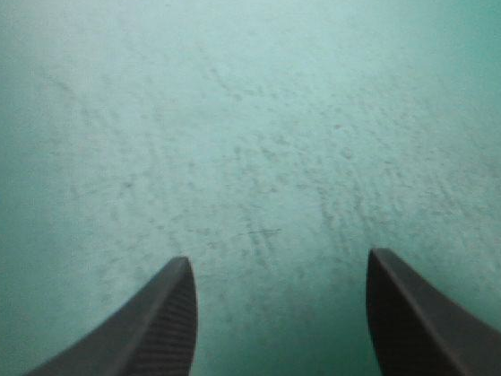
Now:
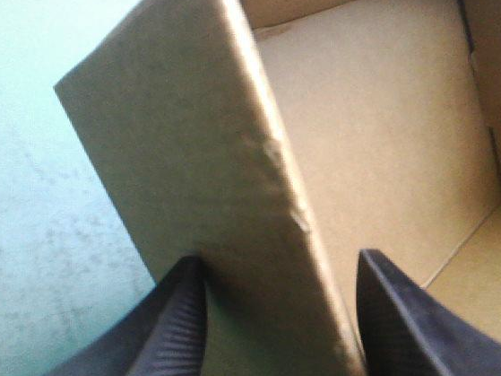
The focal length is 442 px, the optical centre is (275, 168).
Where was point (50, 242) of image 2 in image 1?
[238, 159]
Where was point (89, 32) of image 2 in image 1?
out of view
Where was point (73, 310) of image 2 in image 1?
[267, 230]
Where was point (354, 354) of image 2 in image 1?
moved
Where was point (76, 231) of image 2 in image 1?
[264, 150]
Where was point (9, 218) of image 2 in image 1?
[200, 132]
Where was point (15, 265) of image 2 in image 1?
[209, 178]
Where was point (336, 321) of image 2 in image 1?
moved
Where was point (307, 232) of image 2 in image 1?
moved
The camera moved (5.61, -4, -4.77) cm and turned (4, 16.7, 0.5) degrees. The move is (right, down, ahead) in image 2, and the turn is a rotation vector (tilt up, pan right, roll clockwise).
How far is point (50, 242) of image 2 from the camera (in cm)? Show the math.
Match in image 1: (238, 159)
Lens distortion: small
Corrected for the turn = (238, 159) rotated by (-4, -16.7, -0.5) degrees = (101, 192)
Parallax in x = 101 − 50 = 51 px
Pixels from centre = 101 − 275 = -174 px
Depth = (focal length × move right − pixels from centre × move ahead) / parallax = (442 × 5.61 − (-174) × (-4.77)) / 51 = (2479.62 − 829.98) / 51 = 1649.64 / 51 = 32.3 cm
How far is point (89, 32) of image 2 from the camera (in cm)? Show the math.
Match in image 1: out of view, so can't triangulate
Estimated depth ≈ 48.2 cm
